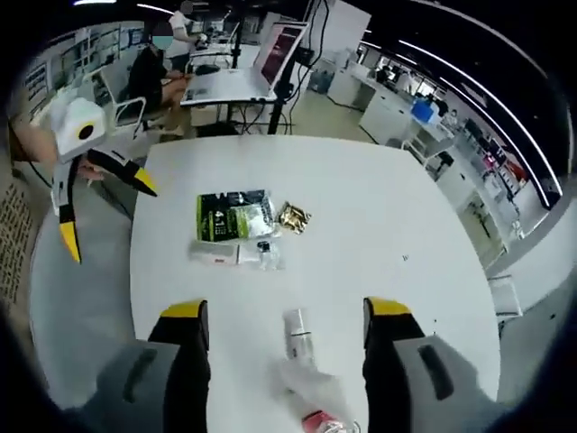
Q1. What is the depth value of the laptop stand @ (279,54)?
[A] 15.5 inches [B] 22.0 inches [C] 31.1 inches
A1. A

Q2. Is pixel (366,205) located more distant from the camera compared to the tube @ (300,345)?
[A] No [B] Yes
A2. B

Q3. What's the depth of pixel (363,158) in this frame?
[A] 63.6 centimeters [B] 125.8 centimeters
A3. A

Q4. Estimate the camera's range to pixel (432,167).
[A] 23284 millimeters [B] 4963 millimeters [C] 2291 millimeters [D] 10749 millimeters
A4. C

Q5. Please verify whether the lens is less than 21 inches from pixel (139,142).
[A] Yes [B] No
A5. B

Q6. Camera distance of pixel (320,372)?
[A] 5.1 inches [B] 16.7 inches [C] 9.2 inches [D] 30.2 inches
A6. C

